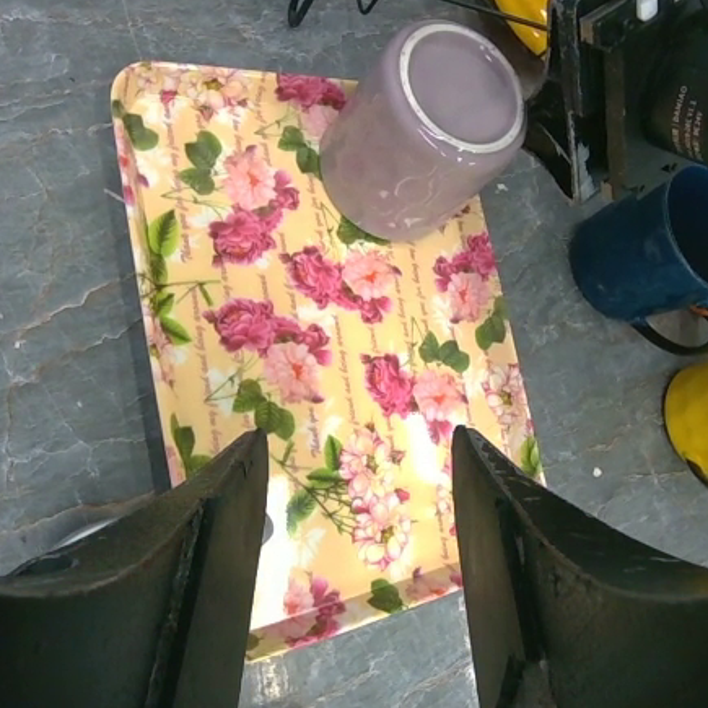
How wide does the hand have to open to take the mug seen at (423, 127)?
~7.9 cm
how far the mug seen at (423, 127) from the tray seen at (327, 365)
~12.9 cm
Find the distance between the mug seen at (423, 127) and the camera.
~29.3 cm
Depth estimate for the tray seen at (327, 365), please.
~34.2 cm
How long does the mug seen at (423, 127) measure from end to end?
~11.4 cm
